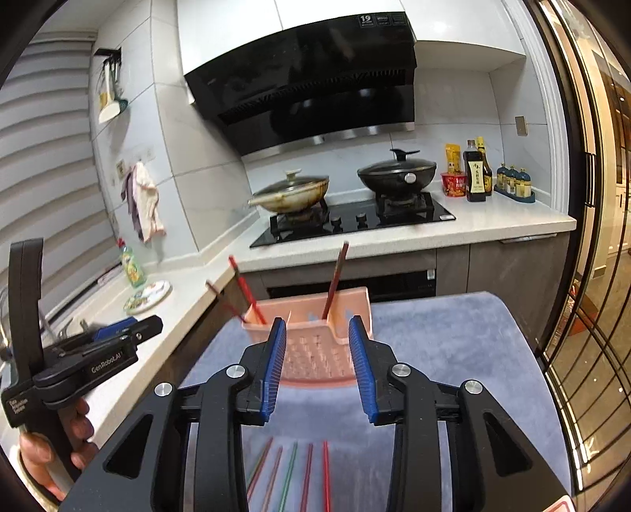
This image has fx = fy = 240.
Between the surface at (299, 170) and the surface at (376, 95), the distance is 50.3 cm.
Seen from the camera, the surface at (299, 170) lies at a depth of 85.0 cm.
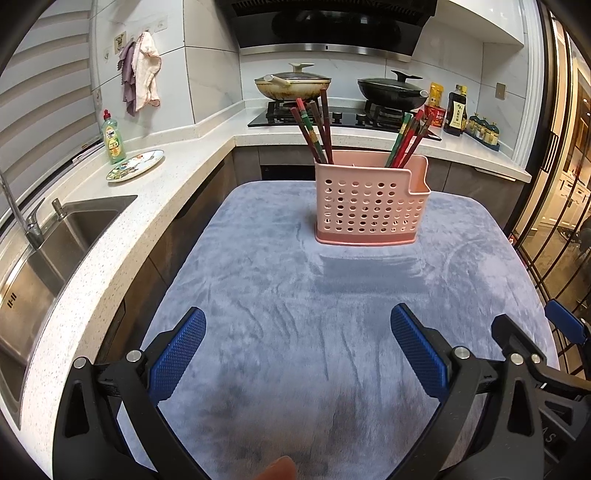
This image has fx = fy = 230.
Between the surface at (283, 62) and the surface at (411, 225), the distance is 112.2 cm.
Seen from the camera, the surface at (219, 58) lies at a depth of 71.3 cm.
